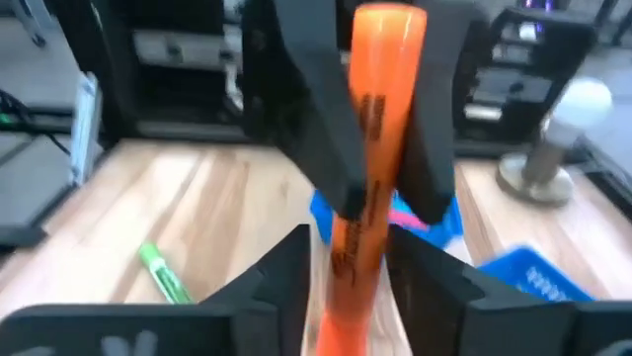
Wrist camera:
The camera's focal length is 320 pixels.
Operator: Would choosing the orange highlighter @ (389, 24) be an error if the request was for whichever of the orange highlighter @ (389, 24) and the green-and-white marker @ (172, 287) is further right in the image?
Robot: no
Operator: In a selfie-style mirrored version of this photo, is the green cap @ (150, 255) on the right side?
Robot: yes
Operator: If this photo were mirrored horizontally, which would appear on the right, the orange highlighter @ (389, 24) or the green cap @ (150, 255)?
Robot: the green cap
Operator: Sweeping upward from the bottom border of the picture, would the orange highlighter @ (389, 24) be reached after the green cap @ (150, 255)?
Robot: yes
